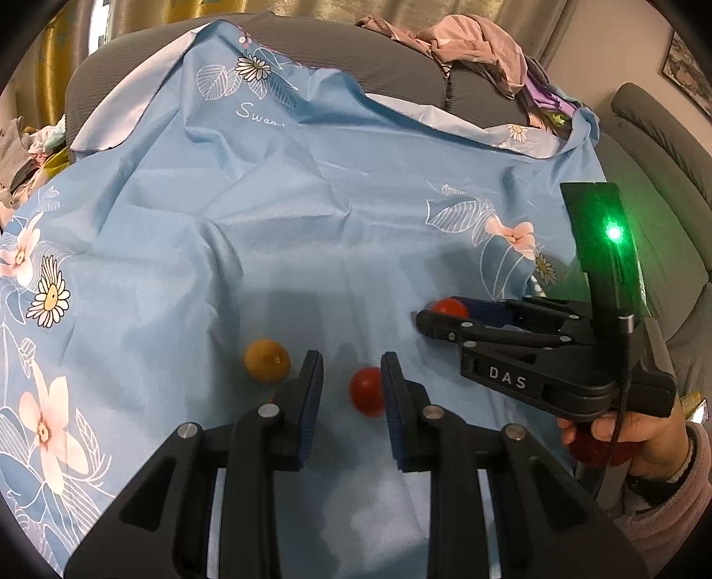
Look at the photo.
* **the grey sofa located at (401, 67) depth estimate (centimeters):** 38.6
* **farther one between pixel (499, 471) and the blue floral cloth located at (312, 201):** blue floral cloth located at (312, 201)
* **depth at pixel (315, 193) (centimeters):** 22.1
